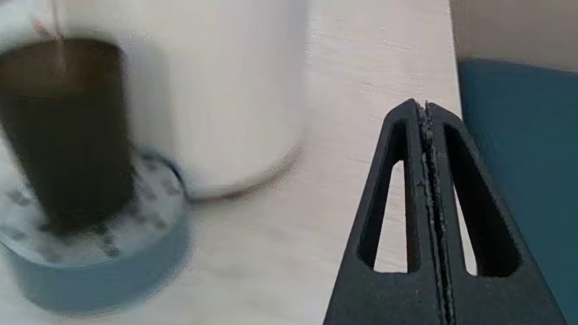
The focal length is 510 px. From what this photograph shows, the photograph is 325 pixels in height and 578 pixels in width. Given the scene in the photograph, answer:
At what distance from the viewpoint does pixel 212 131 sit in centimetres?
40.6

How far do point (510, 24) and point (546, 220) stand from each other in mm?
678

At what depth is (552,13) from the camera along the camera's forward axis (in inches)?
49.54

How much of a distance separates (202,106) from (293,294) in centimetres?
15.4

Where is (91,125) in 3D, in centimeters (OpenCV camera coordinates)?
(-11.2, -2.2, 31.4)

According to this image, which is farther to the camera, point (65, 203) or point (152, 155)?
point (152, 155)

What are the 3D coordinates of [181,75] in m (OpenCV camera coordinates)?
(-0.074, -0.062, 0.374)

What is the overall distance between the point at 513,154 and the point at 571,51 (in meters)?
0.52

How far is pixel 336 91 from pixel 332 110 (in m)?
0.04

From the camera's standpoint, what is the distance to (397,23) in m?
0.78

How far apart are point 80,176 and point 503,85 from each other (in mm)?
1153

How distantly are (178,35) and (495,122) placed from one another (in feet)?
3.06

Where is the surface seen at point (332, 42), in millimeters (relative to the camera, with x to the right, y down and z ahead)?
(62, -171, 719)

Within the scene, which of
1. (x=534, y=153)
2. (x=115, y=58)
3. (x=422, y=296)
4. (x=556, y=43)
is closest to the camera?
(x=422, y=296)

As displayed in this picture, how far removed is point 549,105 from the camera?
1171 mm

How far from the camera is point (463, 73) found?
129.4cm

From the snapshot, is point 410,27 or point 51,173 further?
point 410,27

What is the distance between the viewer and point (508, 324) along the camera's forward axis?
6.1 centimetres

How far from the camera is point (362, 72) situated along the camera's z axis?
0.65m

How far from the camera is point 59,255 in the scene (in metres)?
0.35

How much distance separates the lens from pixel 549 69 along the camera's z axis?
4.320 ft

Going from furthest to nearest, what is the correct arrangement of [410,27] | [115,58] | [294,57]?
1. [410,27]
2. [294,57]
3. [115,58]
